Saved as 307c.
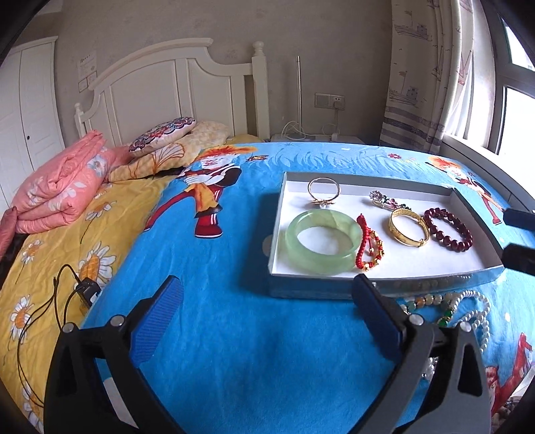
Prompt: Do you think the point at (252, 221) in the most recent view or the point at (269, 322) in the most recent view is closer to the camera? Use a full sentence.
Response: Comparing the point at (252, 221) in the most recent view and the point at (269, 322) in the most recent view, the smaller distance from the camera belongs to the point at (269, 322) in the most recent view.

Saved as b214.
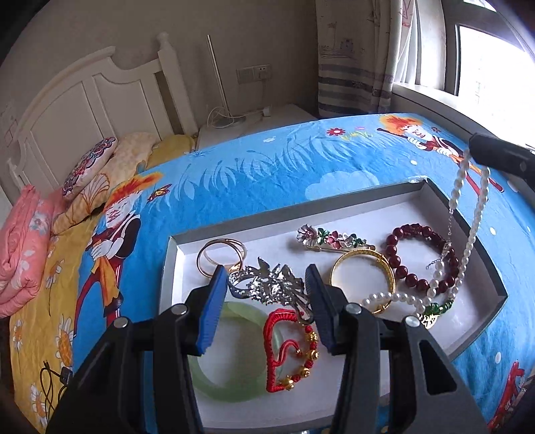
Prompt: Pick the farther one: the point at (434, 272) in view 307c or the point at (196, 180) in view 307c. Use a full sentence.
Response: Comparing the point at (196, 180) in view 307c and the point at (434, 272) in view 307c, the more distant object is the point at (196, 180) in view 307c.

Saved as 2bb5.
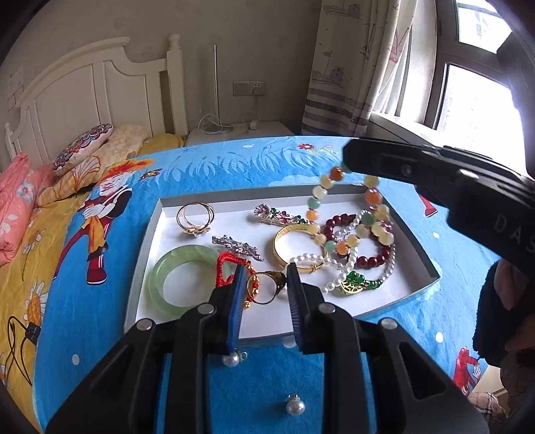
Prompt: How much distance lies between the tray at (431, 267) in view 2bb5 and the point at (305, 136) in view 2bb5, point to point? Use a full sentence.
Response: The estimated distance from the point at (305, 136) in view 2bb5 to the tray at (431, 267) in view 2bb5 is 42.0 cm.

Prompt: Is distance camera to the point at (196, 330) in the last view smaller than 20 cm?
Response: Yes

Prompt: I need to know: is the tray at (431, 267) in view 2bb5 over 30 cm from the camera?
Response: No

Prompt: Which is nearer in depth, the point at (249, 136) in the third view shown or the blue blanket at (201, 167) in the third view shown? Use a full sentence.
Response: Checking the point at (249, 136) in the third view shown against the blue blanket at (201, 167) in the third view shown, the one with less depth is the blue blanket at (201, 167) in the third view shown.

